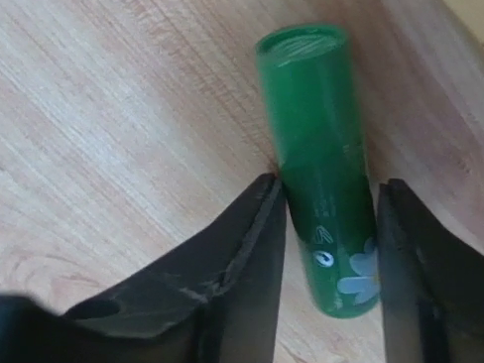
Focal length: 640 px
Question: Can you estimate how wide the green tube located at column 303, row 53 actually is in centimeters? No need to be exact. Just the number.
Answer: 2

Question: camera to the green tube located at column 303, row 53 distance pls
Use centimeters. No need to be exact. Just the number.
Answer: 12

